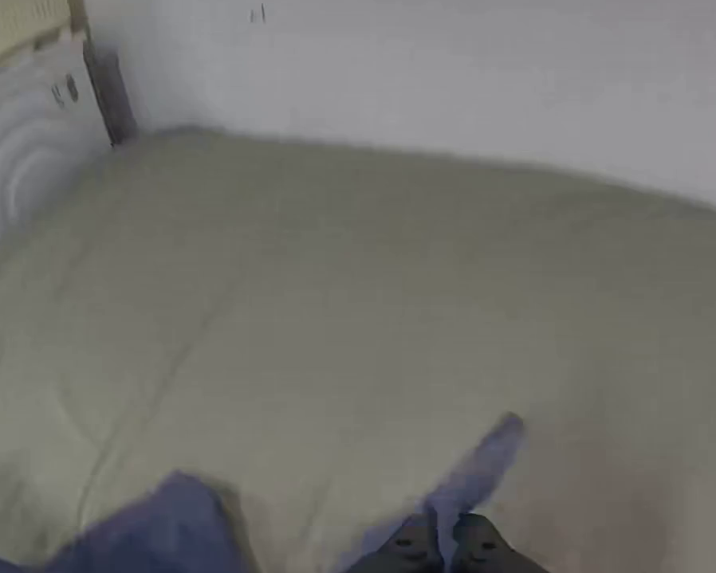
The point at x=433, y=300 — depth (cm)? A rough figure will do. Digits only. 49
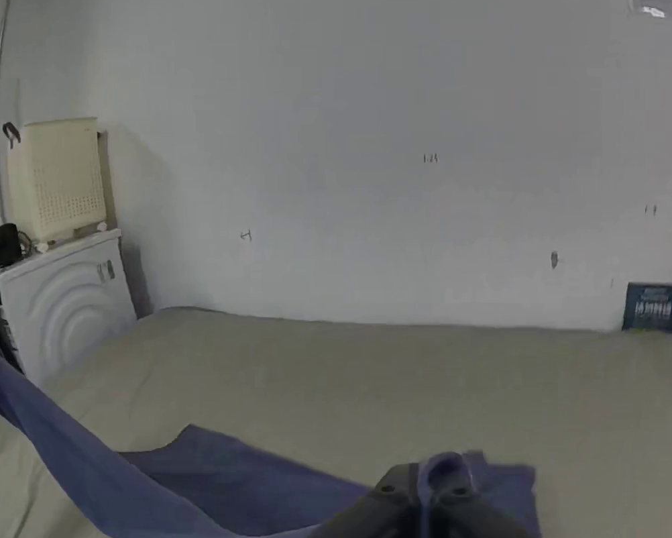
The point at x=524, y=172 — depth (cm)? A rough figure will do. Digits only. 89
